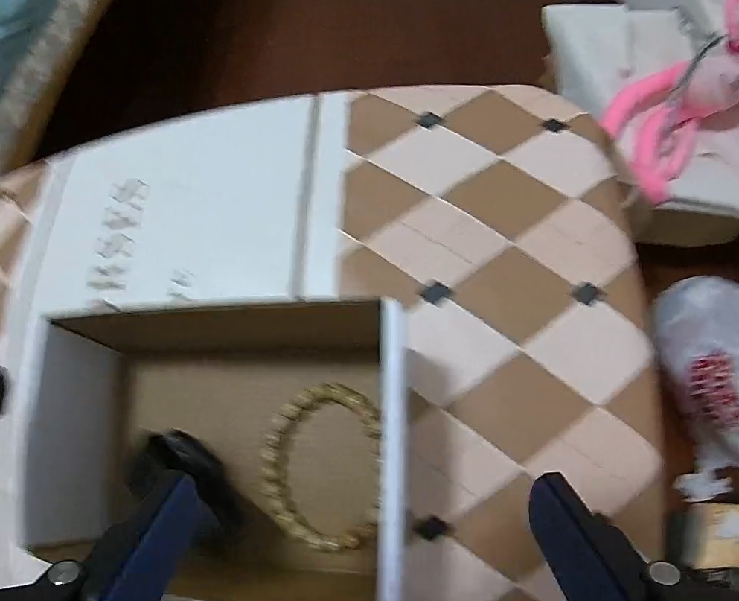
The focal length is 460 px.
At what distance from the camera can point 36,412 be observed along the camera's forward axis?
177 millimetres

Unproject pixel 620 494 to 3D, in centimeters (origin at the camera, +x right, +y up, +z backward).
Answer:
(12.9, -9.5, -19.3)

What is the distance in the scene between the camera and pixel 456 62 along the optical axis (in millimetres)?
910

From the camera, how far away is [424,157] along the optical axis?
27.5 centimetres

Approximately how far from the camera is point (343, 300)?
173 mm

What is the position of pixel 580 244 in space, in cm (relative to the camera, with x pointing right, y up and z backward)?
(12.0, 3.4, -24.2)

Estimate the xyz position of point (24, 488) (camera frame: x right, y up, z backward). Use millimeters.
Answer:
(-167, -85, -161)

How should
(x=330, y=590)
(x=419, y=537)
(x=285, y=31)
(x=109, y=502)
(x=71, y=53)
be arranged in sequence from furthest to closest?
(x=285, y=31) → (x=71, y=53) → (x=109, y=502) → (x=419, y=537) → (x=330, y=590)

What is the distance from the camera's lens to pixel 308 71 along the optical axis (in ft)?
3.105

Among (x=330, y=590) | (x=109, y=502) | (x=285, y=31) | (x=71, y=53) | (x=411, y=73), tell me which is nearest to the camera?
(x=330, y=590)

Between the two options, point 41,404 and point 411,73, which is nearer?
point 41,404

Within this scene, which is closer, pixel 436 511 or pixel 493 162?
pixel 436 511

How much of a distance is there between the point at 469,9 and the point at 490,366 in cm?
109.7

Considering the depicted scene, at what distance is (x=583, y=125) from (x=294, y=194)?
0.648 ft

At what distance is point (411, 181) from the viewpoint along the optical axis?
27.0 centimetres

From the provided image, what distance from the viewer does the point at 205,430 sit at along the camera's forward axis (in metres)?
0.231

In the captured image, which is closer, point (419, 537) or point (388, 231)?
point (419, 537)

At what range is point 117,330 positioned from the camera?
21.1 centimetres

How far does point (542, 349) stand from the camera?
0.740ft

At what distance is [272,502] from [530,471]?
0.428 feet

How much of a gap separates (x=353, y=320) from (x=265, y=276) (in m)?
0.089

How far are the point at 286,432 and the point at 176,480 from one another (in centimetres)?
13.0

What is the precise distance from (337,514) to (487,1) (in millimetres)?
1224
